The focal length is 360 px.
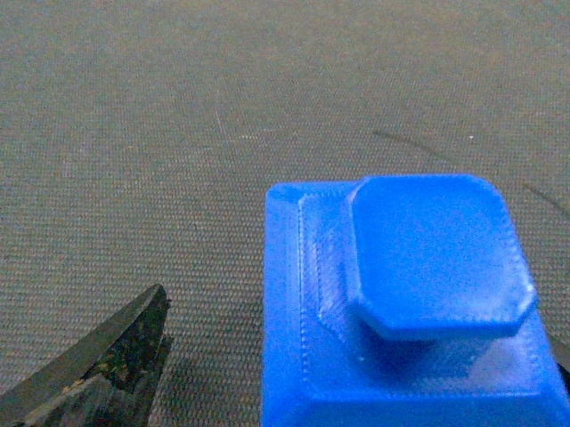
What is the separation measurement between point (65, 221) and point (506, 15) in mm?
285

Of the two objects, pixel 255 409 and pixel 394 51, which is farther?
pixel 394 51

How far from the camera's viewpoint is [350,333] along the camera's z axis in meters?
0.056

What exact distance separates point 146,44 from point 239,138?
104 millimetres

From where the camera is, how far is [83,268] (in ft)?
0.448

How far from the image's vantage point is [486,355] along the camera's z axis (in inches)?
2.23

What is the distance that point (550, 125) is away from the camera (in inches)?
6.95

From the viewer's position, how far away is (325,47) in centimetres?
21.7

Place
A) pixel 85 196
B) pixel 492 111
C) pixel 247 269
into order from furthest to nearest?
pixel 492 111
pixel 85 196
pixel 247 269

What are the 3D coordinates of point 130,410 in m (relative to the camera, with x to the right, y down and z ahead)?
(-0.035, 0.040, 0.077)

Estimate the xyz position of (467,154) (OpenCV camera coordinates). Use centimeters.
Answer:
(8.0, -3.1, 16.6)

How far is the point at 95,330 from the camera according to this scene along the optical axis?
81 mm

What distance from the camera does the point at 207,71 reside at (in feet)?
0.669

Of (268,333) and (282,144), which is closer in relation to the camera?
(268,333)

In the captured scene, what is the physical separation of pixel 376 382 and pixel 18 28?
0.294 m

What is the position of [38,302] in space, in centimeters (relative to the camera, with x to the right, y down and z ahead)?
(-9.2, 2.9, 12.9)

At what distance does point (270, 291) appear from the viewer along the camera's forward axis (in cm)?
6.4

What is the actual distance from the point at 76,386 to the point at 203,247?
7.9cm

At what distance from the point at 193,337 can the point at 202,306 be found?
1.1 centimetres

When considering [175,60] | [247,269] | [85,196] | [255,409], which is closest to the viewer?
[255,409]

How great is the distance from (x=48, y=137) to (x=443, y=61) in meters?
0.216

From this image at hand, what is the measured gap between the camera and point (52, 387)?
6.2 centimetres

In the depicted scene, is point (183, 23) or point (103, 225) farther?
point (183, 23)
